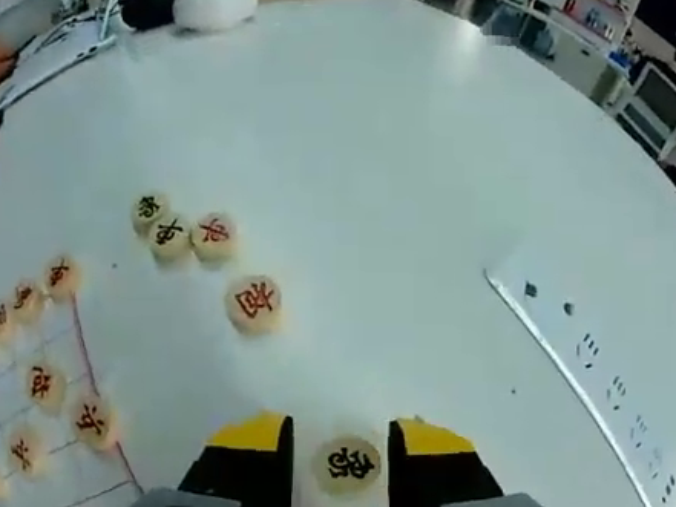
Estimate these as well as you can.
[request] how far away is the point at x=580, y=293 from the camera in this shot
A. 18.7cm
B. 12.2cm
[reply] A. 18.7cm
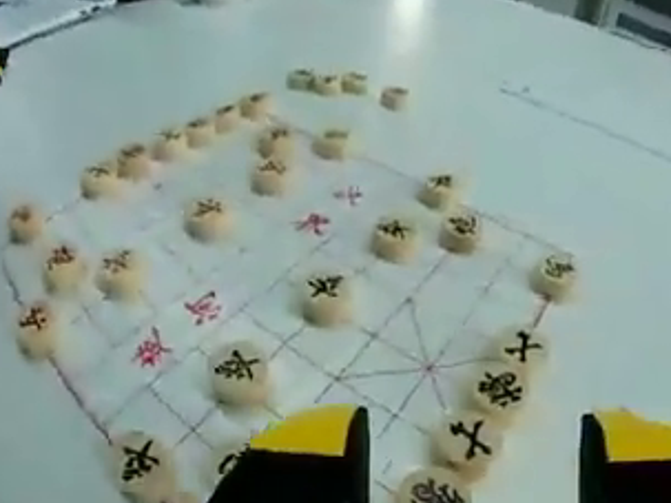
[request] how far away is the point at x=634, y=12 from the camera in this shot
A. 55.8cm
B. 193.8cm
C. 104.0cm
D. 361.1cm
[reply] B. 193.8cm
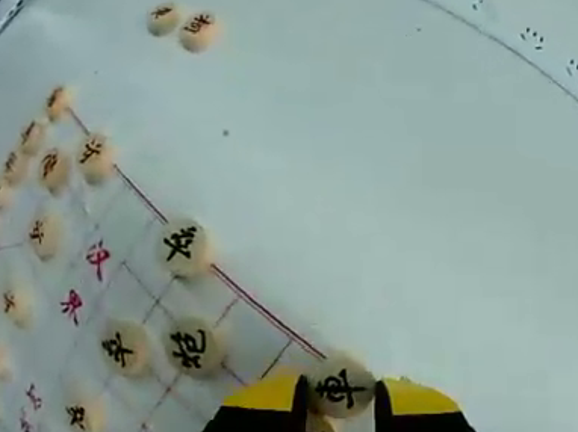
[request] how far away is the point at x=214, y=118 from the camera in this shot
A. 7.8cm
B. 3.7cm
C. 35.6cm
D. 16.7cm
[reply] D. 16.7cm
